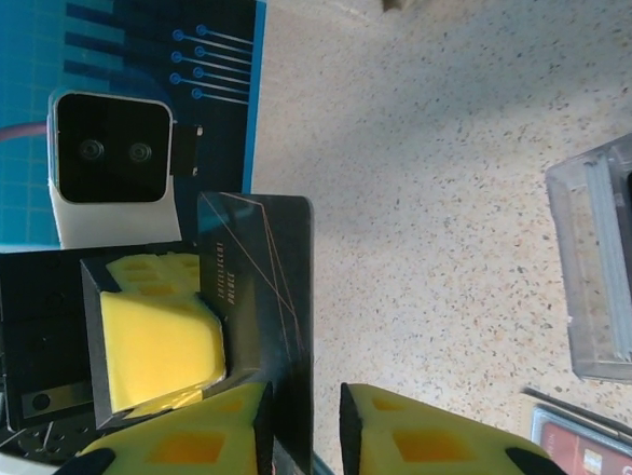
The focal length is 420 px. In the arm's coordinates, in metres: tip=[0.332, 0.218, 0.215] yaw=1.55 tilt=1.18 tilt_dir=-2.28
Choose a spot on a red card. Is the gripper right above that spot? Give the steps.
Red card: at (604, 471)
Going straight down, the gripper lands at: (306, 403)
Gap right in the image ≈ -0.049 m (as if seen from straight overhead; perspective puts the point's pixel right of the landing spot)
Gap up in the image ≈ -0.061 m
Image right, in the arm's axes = (cos(yaw), sin(yaw)) = (cos(1.55), sin(1.55)) = (0.021, 1.000)
Image up, in the arm's axes = (-sin(yaw), cos(yaw)) = (-1.000, 0.021)
Move = gap right · image right + gap up · image up = -0.049 · (0.021, 1.000) + (-0.061) · (-1.000, 0.021) = (0.060, -0.050) m
New position = tip + move = (0.332, 0.218) + (0.060, -0.050) = (0.392, 0.168) m
Length of the move = √(0.060² + (-0.050)²) = 0.078 m
Lined up (within 0.02 m)? 0.078 ≥ 0.02, so no
